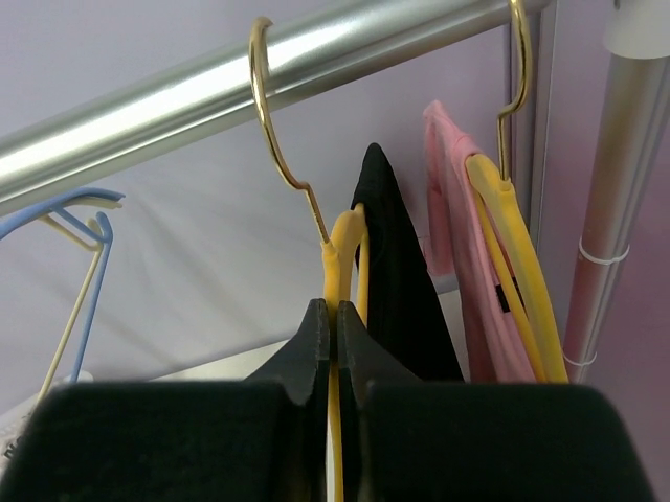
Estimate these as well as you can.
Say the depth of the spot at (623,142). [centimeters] 15.0 cm
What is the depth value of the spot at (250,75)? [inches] 4.0 in
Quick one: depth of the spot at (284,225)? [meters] 0.482 m
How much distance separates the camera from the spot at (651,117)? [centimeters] 13.8 cm
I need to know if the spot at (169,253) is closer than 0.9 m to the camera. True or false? true
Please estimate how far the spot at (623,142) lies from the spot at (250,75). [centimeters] 13.6 cm
